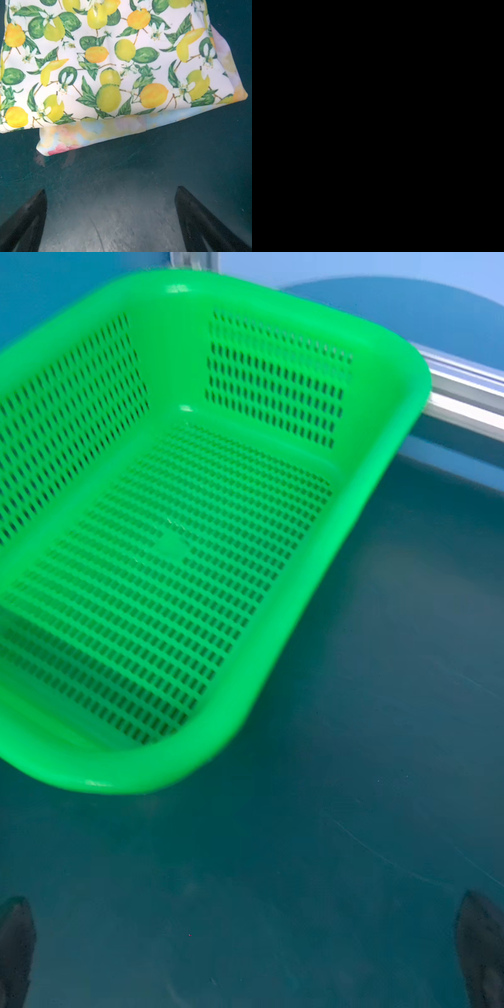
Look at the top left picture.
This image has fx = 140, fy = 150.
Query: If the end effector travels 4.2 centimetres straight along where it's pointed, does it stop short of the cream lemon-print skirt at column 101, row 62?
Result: Yes
